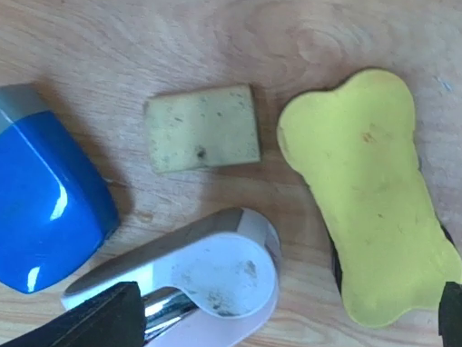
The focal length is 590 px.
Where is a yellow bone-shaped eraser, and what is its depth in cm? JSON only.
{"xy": [374, 203], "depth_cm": 16.5}
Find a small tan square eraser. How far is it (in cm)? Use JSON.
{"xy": [200, 127], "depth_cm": 16.6}
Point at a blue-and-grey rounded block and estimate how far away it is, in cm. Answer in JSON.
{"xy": [14, 188], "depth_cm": 16.3}
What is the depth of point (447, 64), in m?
0.171
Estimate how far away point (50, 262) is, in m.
0.171
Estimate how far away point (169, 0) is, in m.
0.168
